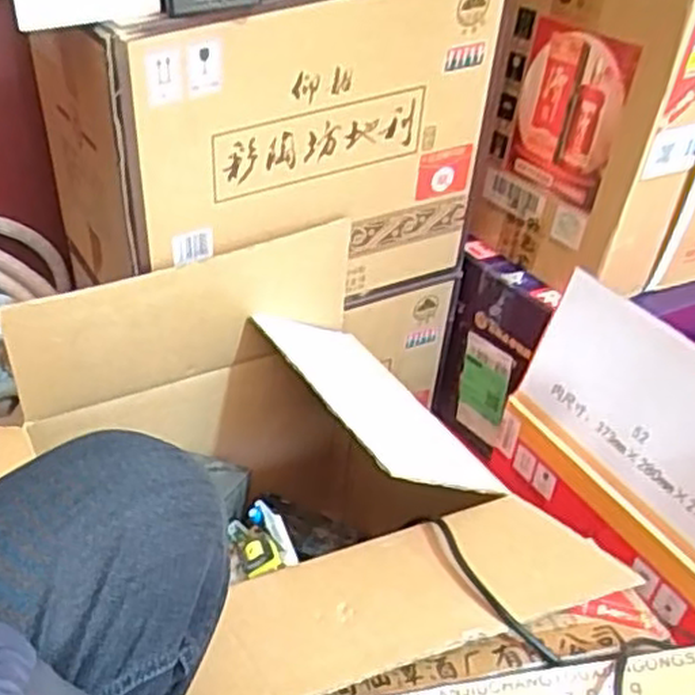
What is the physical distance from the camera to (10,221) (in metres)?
1.046

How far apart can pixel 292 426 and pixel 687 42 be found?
1.637 feet

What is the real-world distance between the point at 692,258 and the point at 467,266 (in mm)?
215

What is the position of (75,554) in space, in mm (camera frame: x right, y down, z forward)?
(-132, 100, 349)

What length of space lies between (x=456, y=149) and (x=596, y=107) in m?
0.125

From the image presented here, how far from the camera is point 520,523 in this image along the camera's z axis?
678mm

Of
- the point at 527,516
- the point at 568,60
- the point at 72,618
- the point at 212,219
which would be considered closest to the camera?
the point at 72,618

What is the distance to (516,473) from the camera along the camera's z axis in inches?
32.92

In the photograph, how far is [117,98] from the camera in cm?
66.2

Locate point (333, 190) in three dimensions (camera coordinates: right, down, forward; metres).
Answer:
(-0.025, -0.151, 0.827)

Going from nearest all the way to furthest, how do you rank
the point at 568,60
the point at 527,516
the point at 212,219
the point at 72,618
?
the point at 72,618
the point at 527,516
the point at 212,219
the point at 568,60

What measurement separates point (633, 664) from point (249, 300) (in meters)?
0.479

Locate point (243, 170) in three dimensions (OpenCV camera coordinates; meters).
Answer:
(-0.105, -0.162, 0.758)

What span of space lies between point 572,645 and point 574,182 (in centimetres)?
47.6

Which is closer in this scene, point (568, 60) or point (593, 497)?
point (593, 497)

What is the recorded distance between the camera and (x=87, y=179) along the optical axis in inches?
32.88

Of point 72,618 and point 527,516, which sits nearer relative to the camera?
point 72,618

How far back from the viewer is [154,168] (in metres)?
0.704

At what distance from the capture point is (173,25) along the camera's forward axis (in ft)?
2.147

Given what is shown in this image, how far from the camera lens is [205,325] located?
79.9 cm

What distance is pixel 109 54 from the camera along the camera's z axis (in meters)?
0.636

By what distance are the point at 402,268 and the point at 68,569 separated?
642 millimetres

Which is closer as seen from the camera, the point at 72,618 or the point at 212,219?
the point at 72,618
